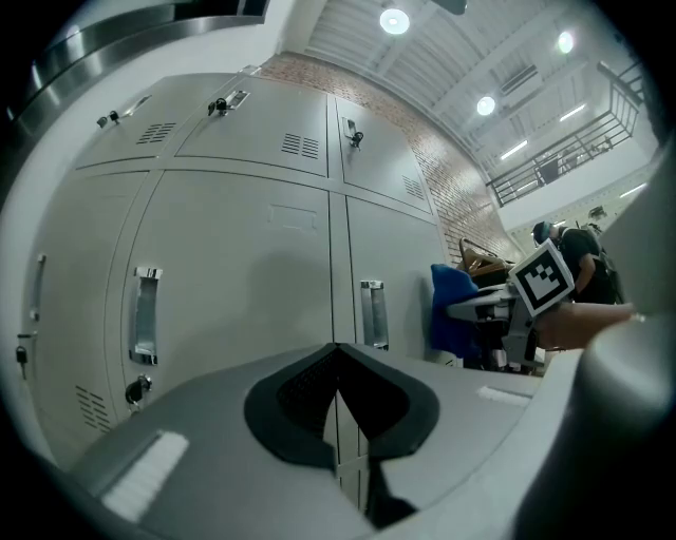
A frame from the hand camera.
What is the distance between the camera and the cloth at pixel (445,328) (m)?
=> 0.230 meters.
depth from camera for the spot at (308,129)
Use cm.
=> 27.8 centimeters.
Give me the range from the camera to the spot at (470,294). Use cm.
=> 21.0 centimeters.
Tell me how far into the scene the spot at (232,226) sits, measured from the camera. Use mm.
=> 172 millimeters.
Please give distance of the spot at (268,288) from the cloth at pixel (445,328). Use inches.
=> 10.9 inches.
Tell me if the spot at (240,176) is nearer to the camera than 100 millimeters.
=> No.
